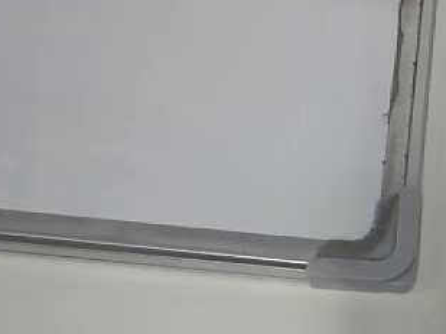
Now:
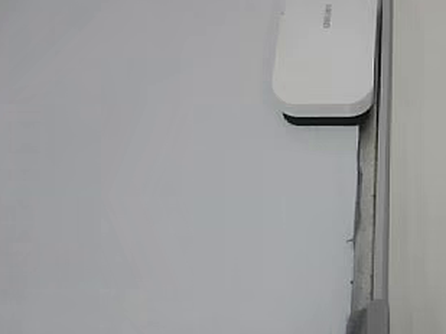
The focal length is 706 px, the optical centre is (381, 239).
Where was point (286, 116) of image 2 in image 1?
out of view
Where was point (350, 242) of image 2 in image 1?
[384, 116]
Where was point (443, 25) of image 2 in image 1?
out of view
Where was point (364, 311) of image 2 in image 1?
[395, 197]
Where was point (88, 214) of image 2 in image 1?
[96, 61]
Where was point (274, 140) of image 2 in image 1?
out of view
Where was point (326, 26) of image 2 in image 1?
out of view
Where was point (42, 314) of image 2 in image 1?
[48, 171]
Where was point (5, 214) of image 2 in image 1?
[5, 54]
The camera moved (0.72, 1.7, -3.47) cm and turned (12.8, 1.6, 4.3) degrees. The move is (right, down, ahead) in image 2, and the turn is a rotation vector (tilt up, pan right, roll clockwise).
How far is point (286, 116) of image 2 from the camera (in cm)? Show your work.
Match in image 1: out of view, so can't triangulate
Estimated depth ≈ 44.7 cm
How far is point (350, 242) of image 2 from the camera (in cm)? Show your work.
Match in image 1: (384, 116)
Lens distortion: small
Without the rotation = (384, 116) rotated by (-12.8, -1.6, -4.3) degrees = (361, 276)
Parallax in y = 276 - 242 = 34 px
Pixels from centre = 276 - 239 = 37 px
Depth = (focal length · move down - pixels from centre · move ahead) / parallax = (706 · 1.7 - 37 · (-3.47)) / 34 = (1200.2 - (-128.39)) / 34 = 1328.59 / 34 = 39.1 cm
